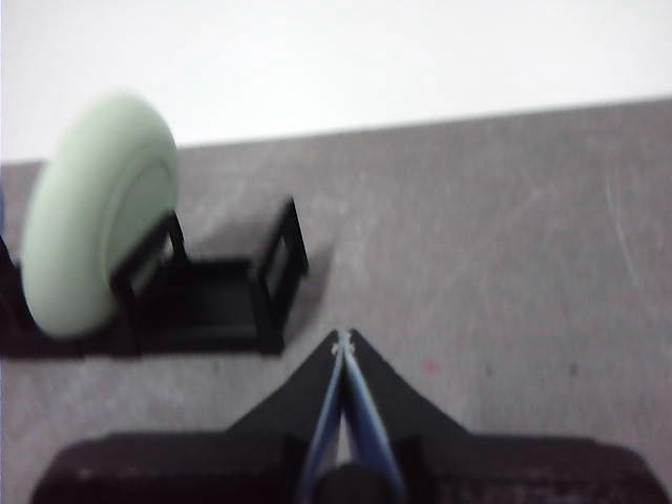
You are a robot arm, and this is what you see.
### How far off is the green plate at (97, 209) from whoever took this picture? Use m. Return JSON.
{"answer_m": 0.301}

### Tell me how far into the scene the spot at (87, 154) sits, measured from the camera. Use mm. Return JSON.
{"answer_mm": 290}

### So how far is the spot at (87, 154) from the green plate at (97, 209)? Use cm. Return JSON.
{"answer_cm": 3.4}

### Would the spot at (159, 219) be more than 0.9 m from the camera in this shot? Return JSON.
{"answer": false}

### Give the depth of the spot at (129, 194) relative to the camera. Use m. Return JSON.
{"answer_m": 0.339}

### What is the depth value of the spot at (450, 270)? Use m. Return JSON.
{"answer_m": 0.416}

